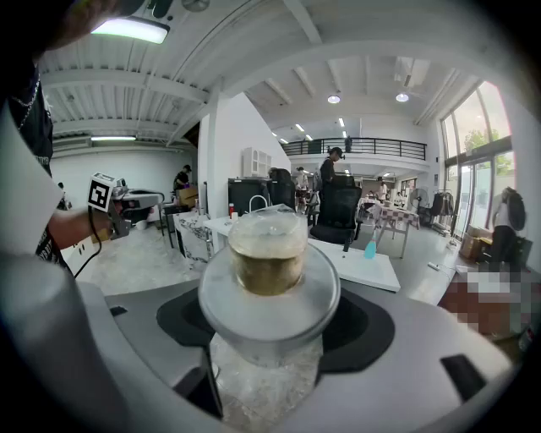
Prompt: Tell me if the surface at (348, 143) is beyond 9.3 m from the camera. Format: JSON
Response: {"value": false}

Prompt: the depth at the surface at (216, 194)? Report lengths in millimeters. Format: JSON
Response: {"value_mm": 1768}

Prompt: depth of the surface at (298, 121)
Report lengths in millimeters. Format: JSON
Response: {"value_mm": 6473}

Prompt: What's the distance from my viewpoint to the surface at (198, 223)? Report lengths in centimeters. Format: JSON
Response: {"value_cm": 174.3}

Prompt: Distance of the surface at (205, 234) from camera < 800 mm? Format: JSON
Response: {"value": false}

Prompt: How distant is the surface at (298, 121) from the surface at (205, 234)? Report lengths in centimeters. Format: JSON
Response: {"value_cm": 801.6}

